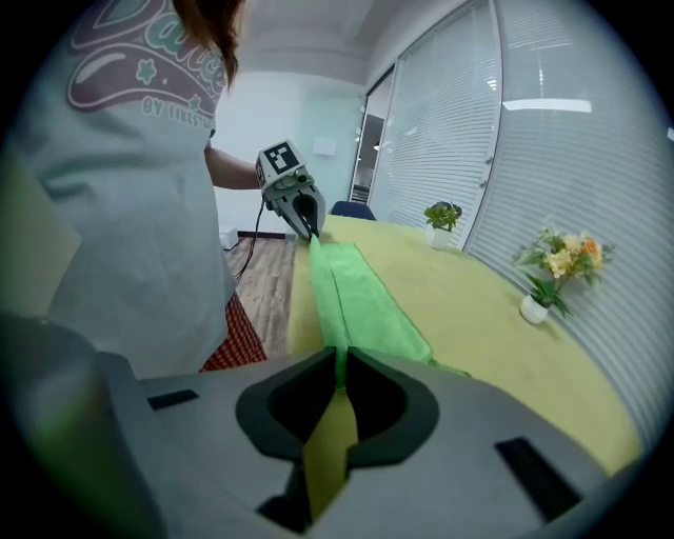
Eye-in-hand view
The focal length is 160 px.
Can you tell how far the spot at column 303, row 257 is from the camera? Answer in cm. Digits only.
25.8
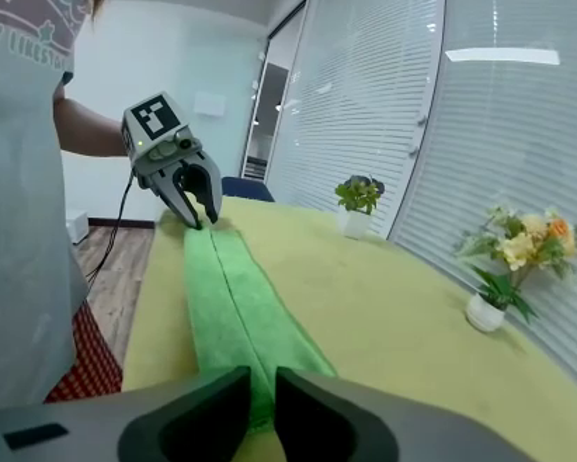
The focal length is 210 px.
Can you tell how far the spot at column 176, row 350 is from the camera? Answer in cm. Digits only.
11.5
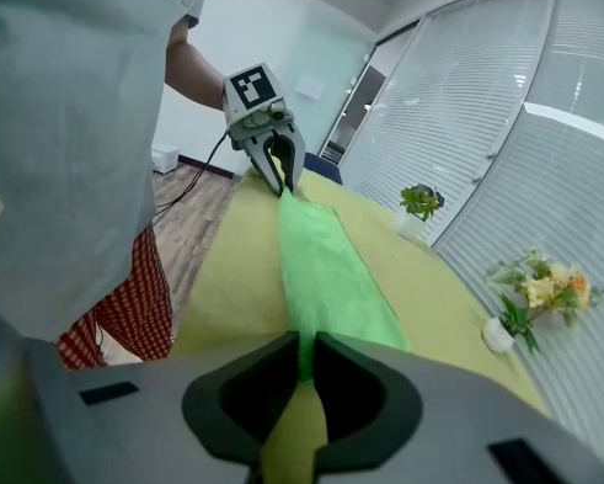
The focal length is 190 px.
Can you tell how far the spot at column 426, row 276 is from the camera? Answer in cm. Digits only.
31.1
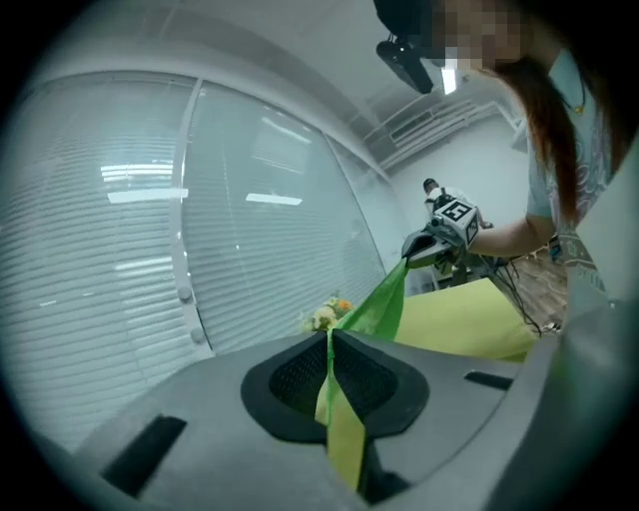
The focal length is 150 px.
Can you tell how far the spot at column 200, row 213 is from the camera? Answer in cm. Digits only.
33.6
